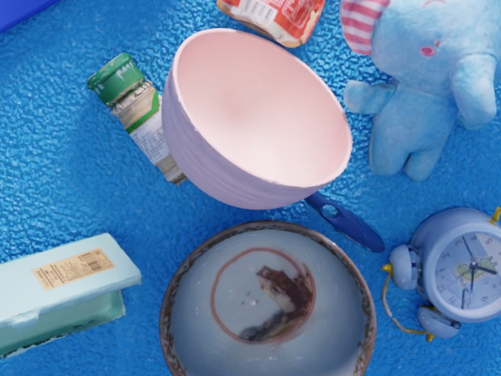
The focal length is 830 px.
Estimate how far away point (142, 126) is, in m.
0.637
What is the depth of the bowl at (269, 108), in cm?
62.4
